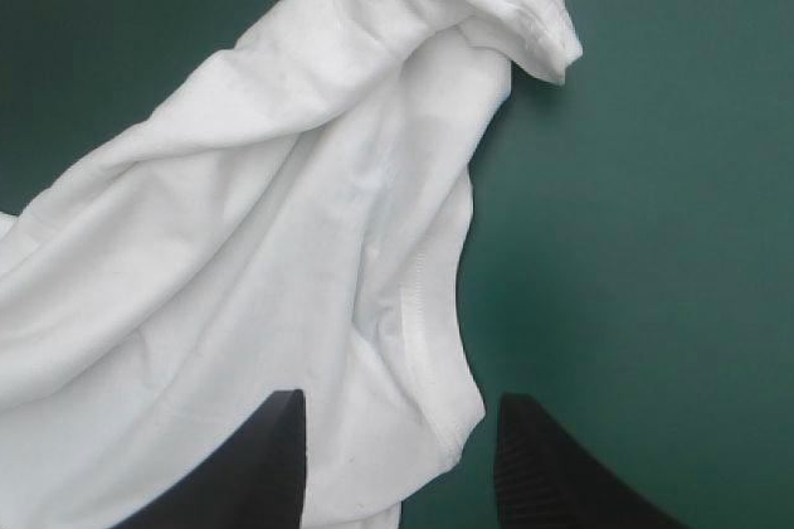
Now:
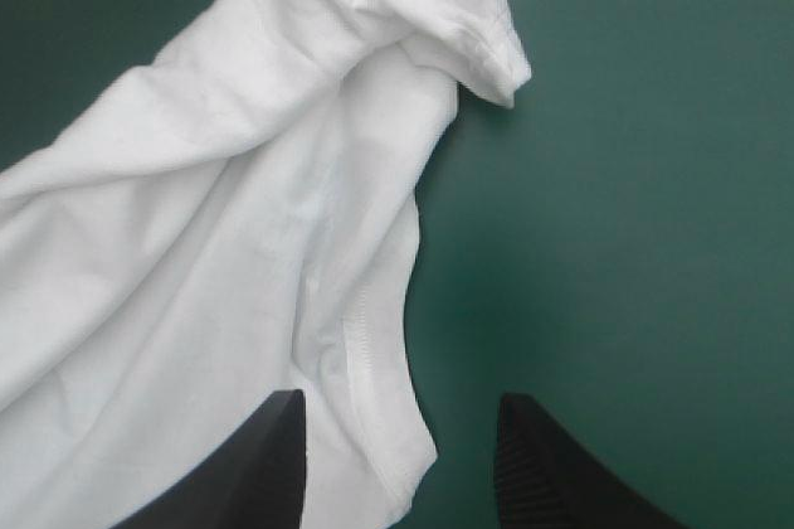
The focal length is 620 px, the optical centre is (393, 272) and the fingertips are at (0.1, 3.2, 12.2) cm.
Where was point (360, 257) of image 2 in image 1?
[418, 226]
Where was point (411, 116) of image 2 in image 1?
[468, 94]
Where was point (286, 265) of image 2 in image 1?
[350, 232]
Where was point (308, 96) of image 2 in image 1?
[375, 75]
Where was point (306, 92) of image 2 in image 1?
[373, 71]
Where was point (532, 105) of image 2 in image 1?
[582, 85]
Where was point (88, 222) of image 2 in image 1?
[177, 190]
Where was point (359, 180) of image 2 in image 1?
[418, 154]
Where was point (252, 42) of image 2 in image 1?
[325, 25]
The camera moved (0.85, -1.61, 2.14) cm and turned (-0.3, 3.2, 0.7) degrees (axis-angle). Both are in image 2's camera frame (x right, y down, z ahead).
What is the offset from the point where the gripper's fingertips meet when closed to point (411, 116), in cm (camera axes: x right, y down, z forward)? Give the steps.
Match in image 1: (468, 94)
Lens distortion: small
Corrected for the turn = (468, 94) rotated by (0.3, -3.2, -0.7) degrees = (431, 91)
Shift in y = 91 - 116 = -25 px
Pixels from centre = 91 - 272 = -181 px
Depth = (focal length * move down - pixels from centre * move ahead) / shift = (620 * (-1.61) - (-181) * 2.14) / (-25) = (-998.2 - (-387.34)) / (-25) = -610.86 / (-25) = 24.4 cm
Right of the camera = (x - centre x) * depth / focal length = (411 - 393) * 24.4 / 620 = 0.7 cm
Down from the camera = (y - centre y) * depth / focal length = (116 - 272) * 24.4 / 620 = -6.1 cm
From the fingertips = (right, down, depth) - fingertips = (0.7, -6.1, 24.4) - (0.1, 3.2, 12.2) = (0.6, -9.3, 12.2) cm
Between the fingers? no
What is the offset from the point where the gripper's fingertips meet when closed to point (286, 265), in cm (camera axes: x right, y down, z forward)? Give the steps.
Match in image 1: (350, 232)
Lens distortion: small
Corrected for the turn = (350, 232) rotated by (0.3, -3.2, -0.7) degrees = (315, 229)
Shift in y = 229 - 265 = -36 px
Pixels from centre = 229 - 272 = -43 px
Depth = (focal length * move down - pixels from centre * move ahead) / shift = (620 * (-1.61) - (-43) * 2.14) / (-36) = (-998.2 - (-92.02)) / (-36) = -906.18 / (-36) = 25.2 cm
Right of the camera = (x - centre x) * depth / focal length = (286 - 393) * 25.2 / 620 = -4.3 cm
Down from the camera = (y - centre y) * depth / focal length = (265 - 272) * 25.2 / 620 = -0.3 cm
From the fingertips = (right, down, depth) - fingertips = (-4.3, -0.3, 25.2) - (0.1, 3.2, 12.2) = (-4.4, -3.5, 13.0) cm
Between the fingers? no
